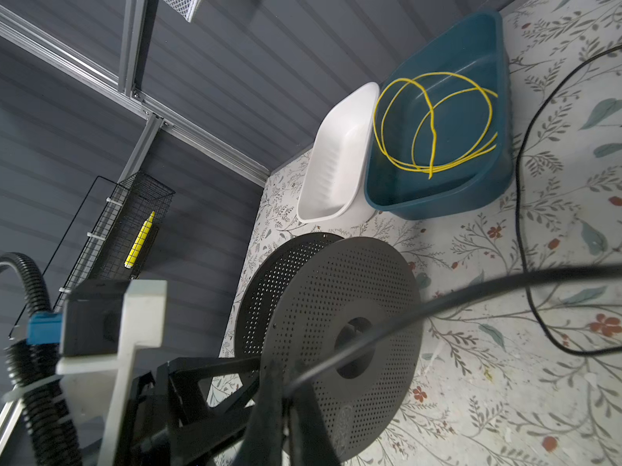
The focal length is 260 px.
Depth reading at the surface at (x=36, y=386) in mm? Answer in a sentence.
The estimated depth of the surface at (x=36, y=386) from the camera is 114 millimetres.
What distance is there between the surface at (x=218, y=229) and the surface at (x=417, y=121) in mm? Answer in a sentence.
In the real scene, the surface at (x=218, y=229) and the surface at (x=417, y=121) are separated by 610 millimetres, point to point.
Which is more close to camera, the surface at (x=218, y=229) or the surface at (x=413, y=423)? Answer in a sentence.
Of the surface at (x=218, y=229) and the surface at (x=413, y=423), the shallower in depth is the surface at (x=413, y=423).
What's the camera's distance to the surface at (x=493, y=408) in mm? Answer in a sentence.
Measured from the camera, the surface at (x=493, y=408) is 250 millimetres away.
